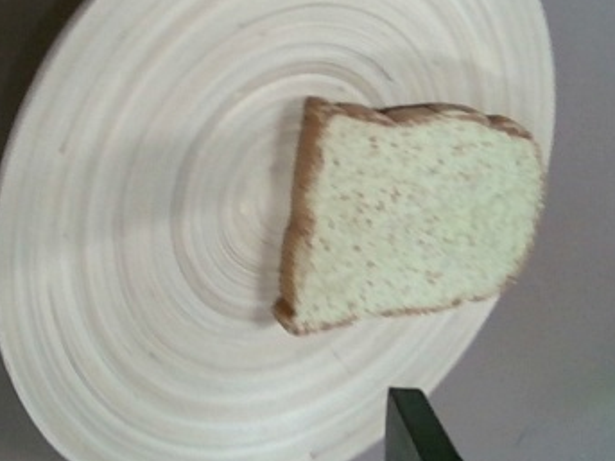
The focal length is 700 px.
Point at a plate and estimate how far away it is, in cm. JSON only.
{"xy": [165, 212], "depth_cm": 30.2}
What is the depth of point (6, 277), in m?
0.247
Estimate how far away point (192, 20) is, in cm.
26.6
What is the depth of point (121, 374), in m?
0.306
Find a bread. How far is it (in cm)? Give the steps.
Pixel: (406, 212)
Edges: (406, 314), (415, 106)
Apparent size = sqrt((415 - 406)**2 + (314 - 106)**2) = 208 px
Real size ~ 11.2 cm
Distance from the camera = focal length * real size / apparent size = 700 * 11.2 / 208 = 37.7 cm
